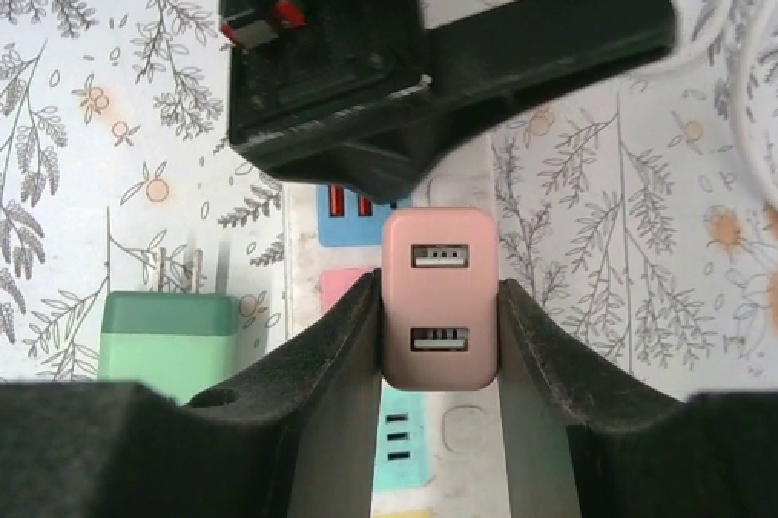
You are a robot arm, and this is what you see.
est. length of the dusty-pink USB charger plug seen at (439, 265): 4 centimetres
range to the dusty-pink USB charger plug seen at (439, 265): 13 centimetres
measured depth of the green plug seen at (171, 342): 20 centimetres
